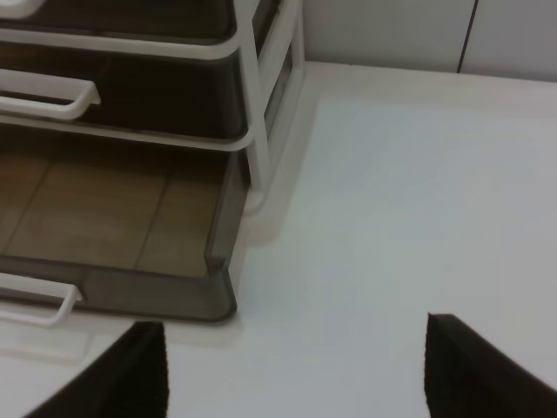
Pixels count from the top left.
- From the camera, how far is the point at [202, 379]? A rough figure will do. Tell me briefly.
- Around 40 centimetres.
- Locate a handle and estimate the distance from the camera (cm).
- [39, 304], 44 centimetres
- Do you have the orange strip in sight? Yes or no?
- No.
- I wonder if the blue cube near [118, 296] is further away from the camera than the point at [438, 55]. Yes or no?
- I can't see the blue cube here.
